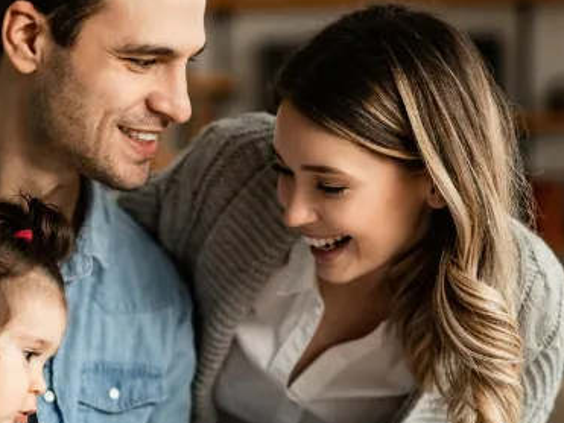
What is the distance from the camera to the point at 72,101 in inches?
65.2

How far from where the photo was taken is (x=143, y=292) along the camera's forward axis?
5.76ft

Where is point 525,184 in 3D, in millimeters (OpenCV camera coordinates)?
(340, -37, 1857)

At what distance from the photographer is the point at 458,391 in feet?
5.33

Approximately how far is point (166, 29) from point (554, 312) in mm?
625

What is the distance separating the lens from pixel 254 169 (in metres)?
1.87

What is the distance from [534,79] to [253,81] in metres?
1.49

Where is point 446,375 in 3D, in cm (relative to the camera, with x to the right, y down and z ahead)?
(21, 21, 164)

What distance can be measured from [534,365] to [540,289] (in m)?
0.10

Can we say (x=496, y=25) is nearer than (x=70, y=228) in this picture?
No

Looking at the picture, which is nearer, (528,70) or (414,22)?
(414,22)

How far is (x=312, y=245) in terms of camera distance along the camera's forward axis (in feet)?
5.73

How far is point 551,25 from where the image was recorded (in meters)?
7.05

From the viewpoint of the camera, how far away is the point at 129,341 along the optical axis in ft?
5.61

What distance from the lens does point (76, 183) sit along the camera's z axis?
176 cm

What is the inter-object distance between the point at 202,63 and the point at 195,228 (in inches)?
209

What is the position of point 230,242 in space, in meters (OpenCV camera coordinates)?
(-0.07, 0.04, 1.81)

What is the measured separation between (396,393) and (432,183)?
0.30 meters

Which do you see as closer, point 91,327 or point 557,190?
point 91,327

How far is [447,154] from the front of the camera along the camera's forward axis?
1666 millimetres

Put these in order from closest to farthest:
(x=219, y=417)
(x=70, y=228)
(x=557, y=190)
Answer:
(x=70, y=228) → (x=219, y=417) → (x=557, y=190)

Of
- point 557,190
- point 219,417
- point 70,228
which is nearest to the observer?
point 70,228

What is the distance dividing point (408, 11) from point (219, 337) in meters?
0.51
